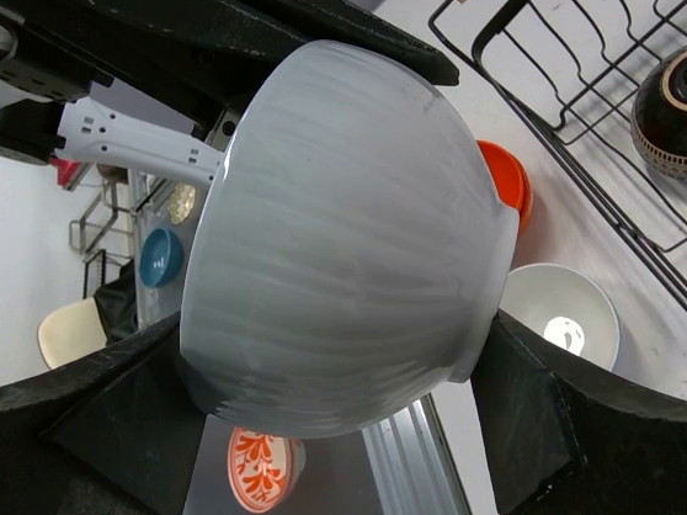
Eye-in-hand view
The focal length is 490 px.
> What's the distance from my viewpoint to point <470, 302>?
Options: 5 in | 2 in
5 in
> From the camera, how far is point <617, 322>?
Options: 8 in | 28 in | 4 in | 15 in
15 in
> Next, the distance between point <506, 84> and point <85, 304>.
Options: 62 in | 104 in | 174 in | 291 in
62 in
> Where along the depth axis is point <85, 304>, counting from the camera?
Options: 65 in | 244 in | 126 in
65 in
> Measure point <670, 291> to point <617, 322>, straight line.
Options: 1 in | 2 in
2 in
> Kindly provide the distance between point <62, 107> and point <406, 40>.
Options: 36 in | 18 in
18 in
